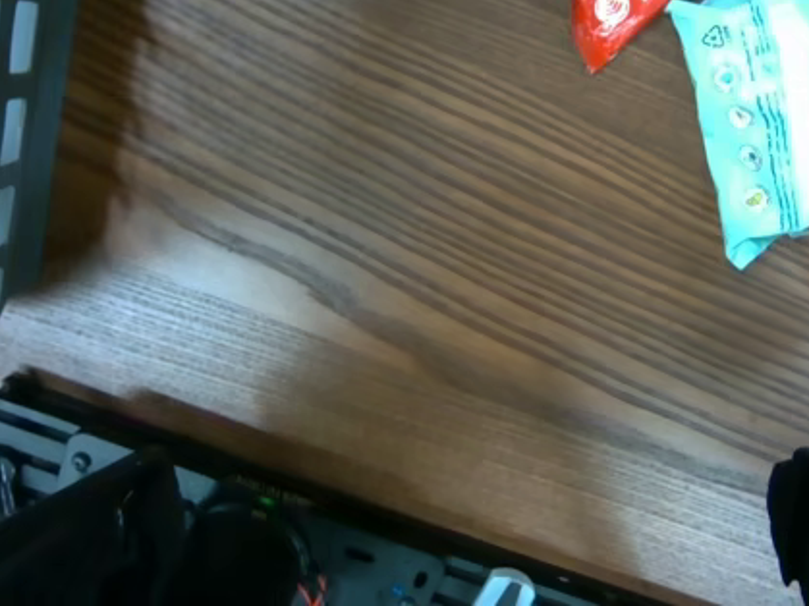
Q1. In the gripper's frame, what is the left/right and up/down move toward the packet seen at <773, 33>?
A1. 114 millimetres right and 44 millimetres up

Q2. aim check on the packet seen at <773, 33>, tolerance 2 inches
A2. No

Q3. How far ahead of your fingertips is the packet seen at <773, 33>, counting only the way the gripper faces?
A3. 190 millimetres

